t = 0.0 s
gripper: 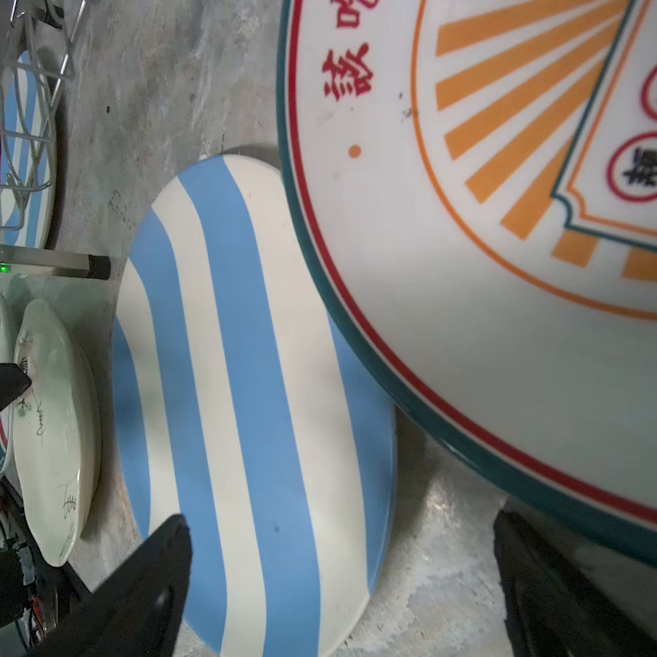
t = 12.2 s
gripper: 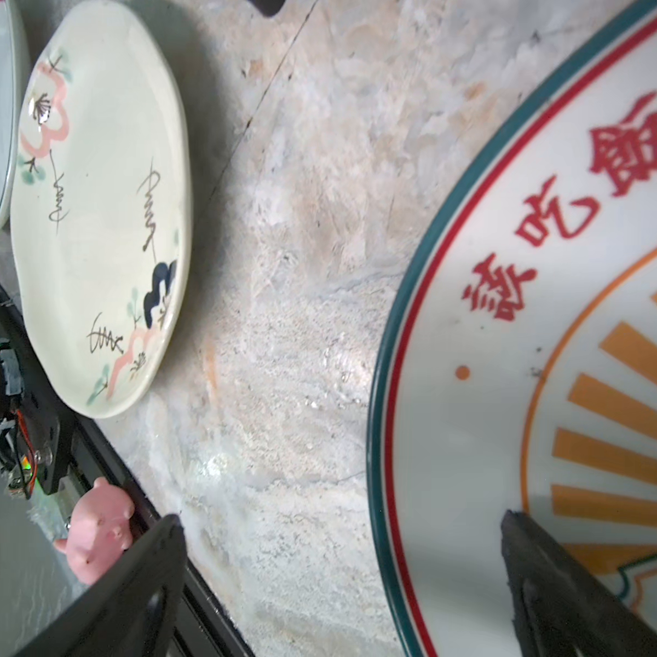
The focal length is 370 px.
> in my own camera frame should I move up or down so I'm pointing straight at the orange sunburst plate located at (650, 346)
up
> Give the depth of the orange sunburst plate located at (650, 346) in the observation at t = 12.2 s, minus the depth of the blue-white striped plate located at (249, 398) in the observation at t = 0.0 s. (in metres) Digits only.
-0.080
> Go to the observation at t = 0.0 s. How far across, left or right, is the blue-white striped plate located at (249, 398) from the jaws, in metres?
left: 0.038
